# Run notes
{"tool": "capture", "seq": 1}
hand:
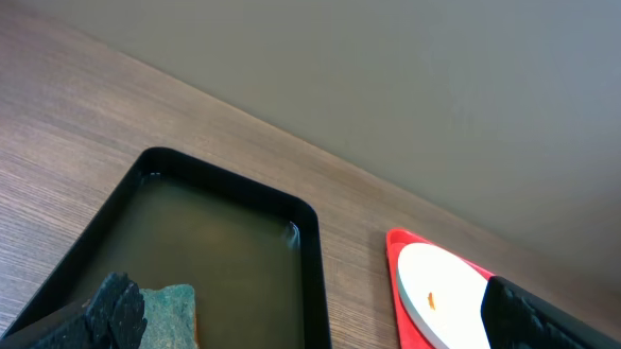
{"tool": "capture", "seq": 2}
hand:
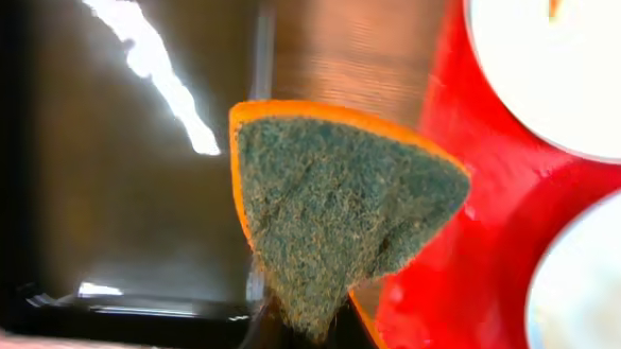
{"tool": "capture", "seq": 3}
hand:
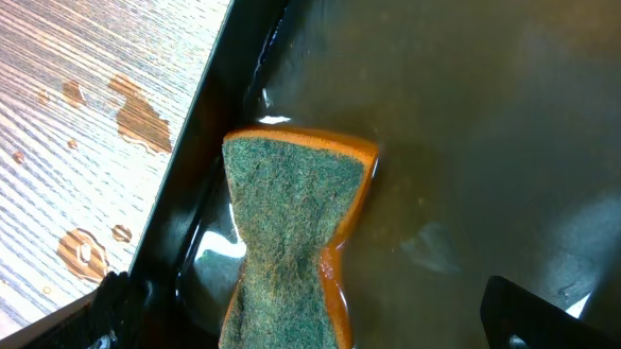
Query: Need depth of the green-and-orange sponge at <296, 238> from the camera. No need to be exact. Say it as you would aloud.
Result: twelve centimetres
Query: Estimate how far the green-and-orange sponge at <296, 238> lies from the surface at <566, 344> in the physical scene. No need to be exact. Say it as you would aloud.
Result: eight centimetres
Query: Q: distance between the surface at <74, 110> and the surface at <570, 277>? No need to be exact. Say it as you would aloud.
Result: twenty-three centimetres
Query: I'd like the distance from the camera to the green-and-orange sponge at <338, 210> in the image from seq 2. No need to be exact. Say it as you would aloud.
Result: seven centimetres
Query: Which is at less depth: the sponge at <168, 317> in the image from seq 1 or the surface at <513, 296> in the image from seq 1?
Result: the surface at <513, 296> in the image from seq 1
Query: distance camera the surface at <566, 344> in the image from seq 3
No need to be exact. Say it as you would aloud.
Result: seven centimetres
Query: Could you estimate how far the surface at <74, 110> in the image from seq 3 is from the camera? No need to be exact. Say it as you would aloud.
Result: sixteen centimetres
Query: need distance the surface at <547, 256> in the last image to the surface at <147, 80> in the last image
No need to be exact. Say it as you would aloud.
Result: eighteen centimetres
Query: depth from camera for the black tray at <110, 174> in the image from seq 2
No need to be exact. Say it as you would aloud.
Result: twenty-four centimetres
